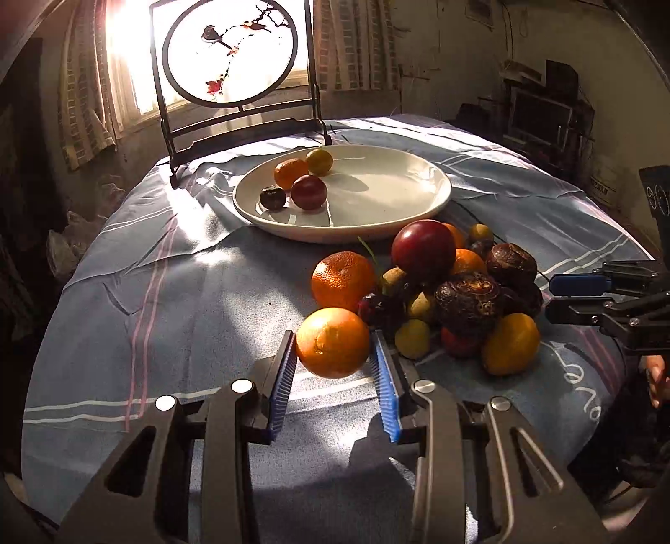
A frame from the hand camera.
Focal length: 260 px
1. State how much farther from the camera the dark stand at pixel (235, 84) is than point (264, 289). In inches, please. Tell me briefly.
8 inches farther.
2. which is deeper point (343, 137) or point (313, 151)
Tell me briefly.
That would be point (343, 137).
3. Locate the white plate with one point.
(389, 191)
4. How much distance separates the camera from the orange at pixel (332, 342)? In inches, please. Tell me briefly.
Roughly 4 inches from the viewpoint.
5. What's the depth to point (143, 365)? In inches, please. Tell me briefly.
Estimated at 6 inches.
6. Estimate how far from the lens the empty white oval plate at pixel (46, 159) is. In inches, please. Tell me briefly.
This image doesn't seem to have an empty white oval plate in it.
